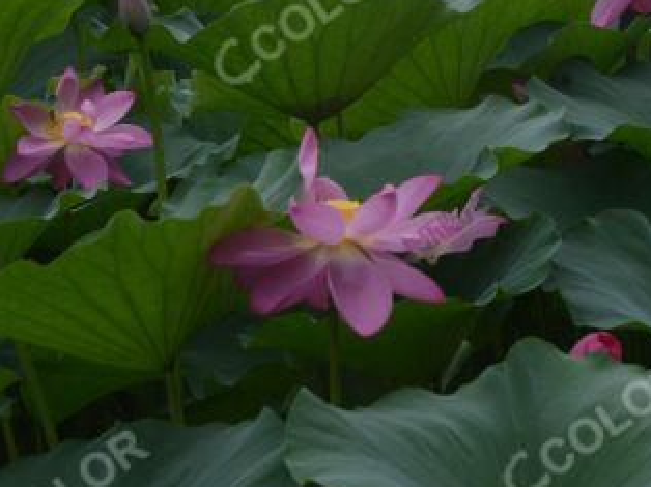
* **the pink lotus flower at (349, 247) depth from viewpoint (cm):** 303
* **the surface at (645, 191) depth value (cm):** 362
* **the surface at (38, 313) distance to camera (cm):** 302
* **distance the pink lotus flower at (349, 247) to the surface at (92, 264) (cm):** 28
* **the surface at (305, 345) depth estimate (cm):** 320
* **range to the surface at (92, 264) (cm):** 296
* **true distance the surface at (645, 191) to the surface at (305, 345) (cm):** 60
